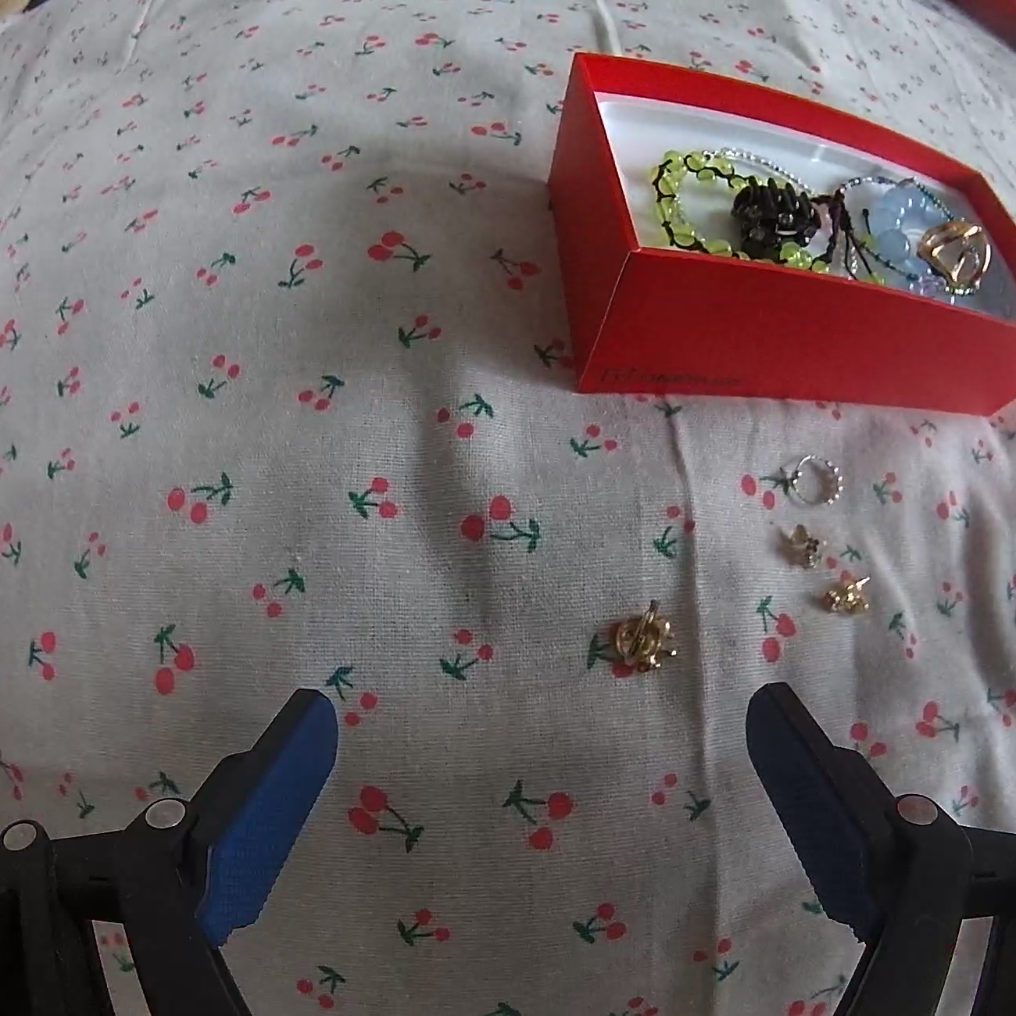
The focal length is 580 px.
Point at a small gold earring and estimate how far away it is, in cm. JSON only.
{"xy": [638, 640], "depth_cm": 13.9}
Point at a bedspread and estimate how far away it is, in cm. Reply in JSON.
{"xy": [255, 428], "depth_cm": 13.9}
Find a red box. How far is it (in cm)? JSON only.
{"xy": [660, 319], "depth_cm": 12.8}
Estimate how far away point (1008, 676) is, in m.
0.147
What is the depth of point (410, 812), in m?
0.119
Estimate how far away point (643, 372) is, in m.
0.150
